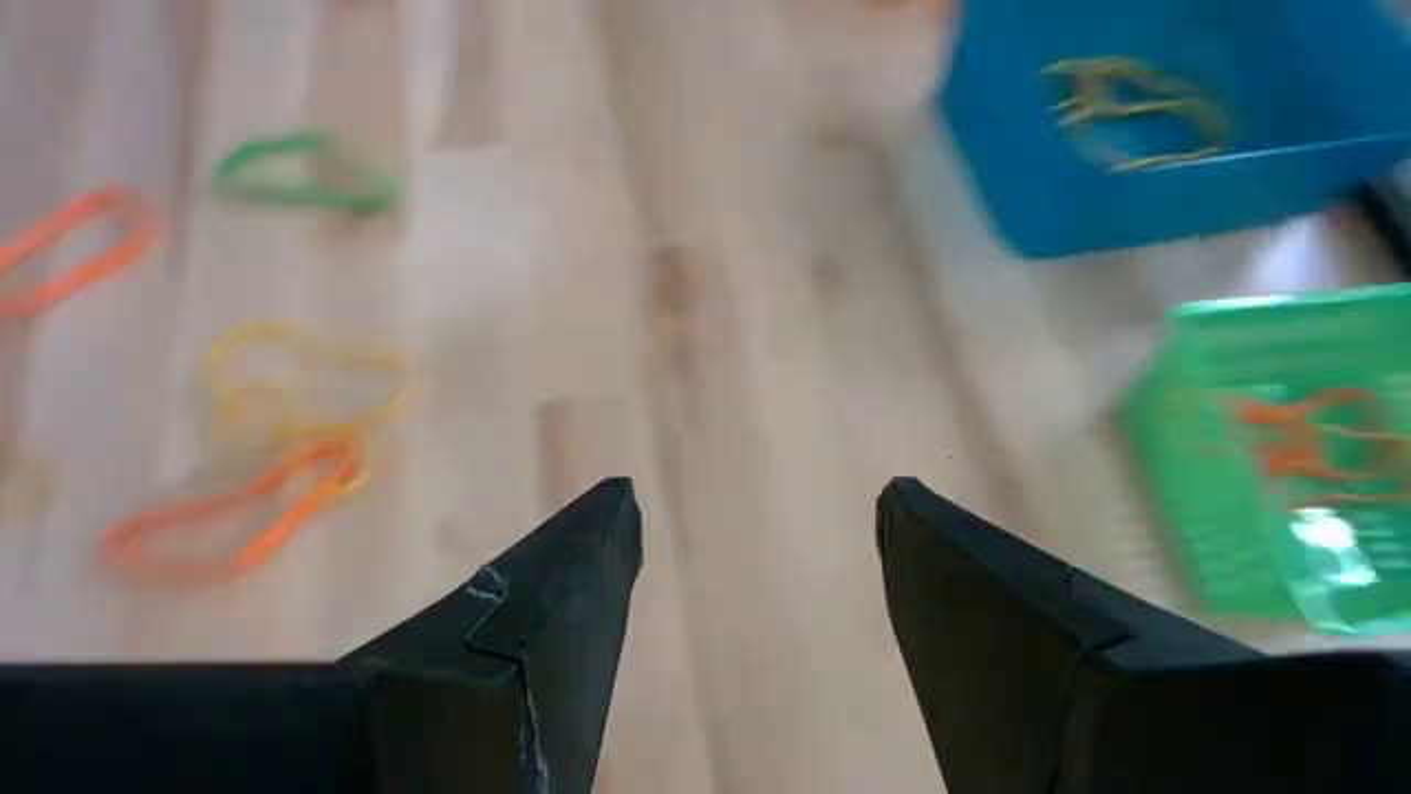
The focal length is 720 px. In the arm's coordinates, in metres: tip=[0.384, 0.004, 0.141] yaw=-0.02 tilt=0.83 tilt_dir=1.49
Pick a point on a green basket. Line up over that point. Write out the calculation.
Green basket: at (1275, 353)
Going straight down, the gripper lands at: (705, 644)
Gap right in the image ≈ 0.223 m
Gap up in the image ≈ 0.105 m
Image right, in the arm's axes = (cos(yaw), sin(yaw)) = (cos(-0.02), sin(-0.02)) = (1.000, -0.020)
Image up, in the arm's axes = (-sin(yaw), cos(yaw)) = (0.020, 1.000)
Move = gap right × image right + gap up × image up = 0.223 × (1.000, -0.020) + 0.105 × (0.020, 1.000) = (0.225, 0.101) m
Target = tip + move = (0.384, 0.004) + (0.225, 0.101) = (0.609, 0.105) m
Length of the move = √(0.225² + 0.101²) = 0.247 m
Lined up to begin with (within 0.02 m)? 0.247 ≥ 0.02, so no
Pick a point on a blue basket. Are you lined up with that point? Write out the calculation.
Blue basket: at (1301, 62)
Going straight down, the gripper lands at: (705, 644)
Gap right in the image ≈ 0.289 m
Gap up in the image ≈ 0.265 m
Image right, in the arm's axes = (cos(yaw), sin(yaw)) = (cos(-0.02), sin(-0.02)) = (1.000, -0.020)
Image up, in the arm's axes = (-sin(yaw), cos(yaw)) = (0.020, 1.000)
Move = gap right × image right + gap up × image up = 0.289 × (1.000, -0.020) + 0.265 × (0.020, 1.000) = (0.294, 0.259) m
Target = tip + move = (0.384, 0.004) + (0.294, 0.259) = (0.678, 0.263) m
Length of the move = √(0.294² + 0.259²) = 0.392 m
Lined up (within 0.02 m)? 0.392 ≥ 0.02, so no
